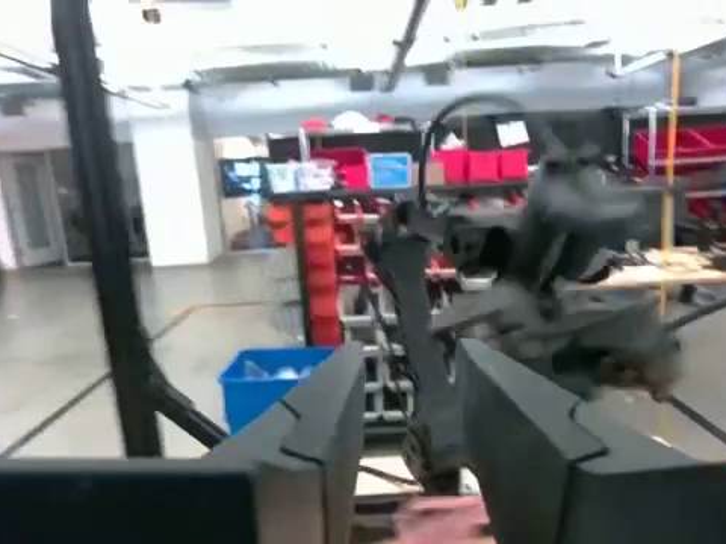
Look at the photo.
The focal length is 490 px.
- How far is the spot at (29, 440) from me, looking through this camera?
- 8.3 ft.
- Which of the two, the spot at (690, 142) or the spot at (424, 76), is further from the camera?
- The spot at (424, 76).
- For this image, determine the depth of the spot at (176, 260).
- 17.3 ft.
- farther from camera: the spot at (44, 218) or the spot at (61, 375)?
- The spot at (44, 218).
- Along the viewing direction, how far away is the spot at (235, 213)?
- 17.1 ft.
